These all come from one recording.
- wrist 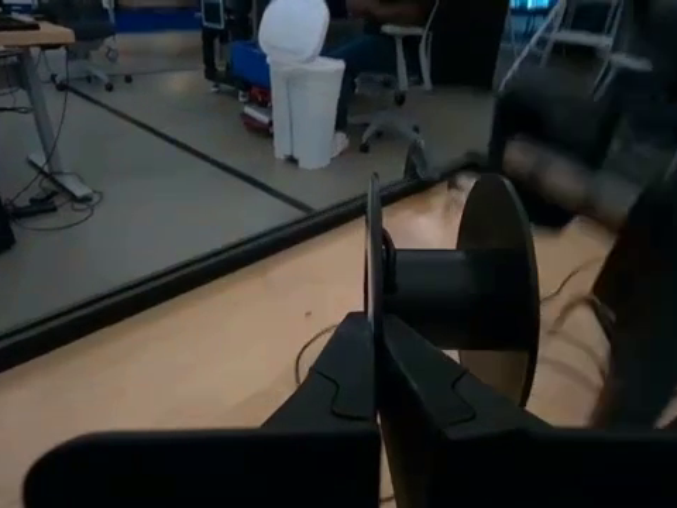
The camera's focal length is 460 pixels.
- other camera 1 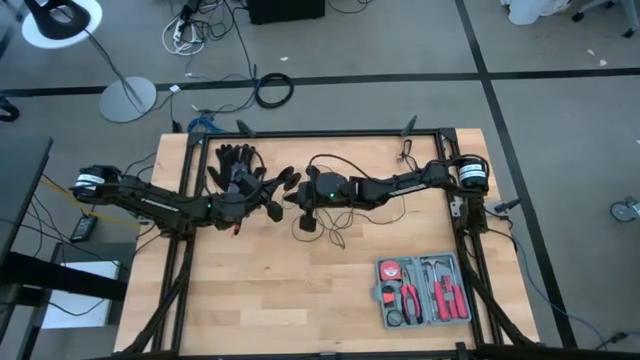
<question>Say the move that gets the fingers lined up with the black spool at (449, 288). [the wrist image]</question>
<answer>Right 0.022 m, up 0.002 m</answer>
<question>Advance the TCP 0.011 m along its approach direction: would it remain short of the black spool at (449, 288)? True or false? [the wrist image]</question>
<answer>True</answer>
